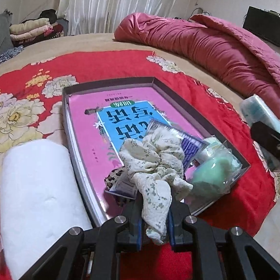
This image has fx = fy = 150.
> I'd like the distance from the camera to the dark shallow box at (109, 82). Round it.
The range from the camera to the dark shallow box at (109, 82) is 32 centimeters.
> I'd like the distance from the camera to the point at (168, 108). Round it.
The range from the camera to the point at (168, 108) is 31 centimeters.
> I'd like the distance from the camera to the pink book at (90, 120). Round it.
The range from the camera to the pink book at (90, 120) is 25 centimeters.
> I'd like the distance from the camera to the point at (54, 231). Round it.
The range from the camera to the point at (54, 231) is 7 centimeters.
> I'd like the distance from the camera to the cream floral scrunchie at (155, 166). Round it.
The range from the camera to the cream floral scrunchie at (155, 166) is 11 centimeters.
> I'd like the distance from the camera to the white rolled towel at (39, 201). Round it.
The range from the camera to the white rolled towel at (39, 201) is 8 centimeters.
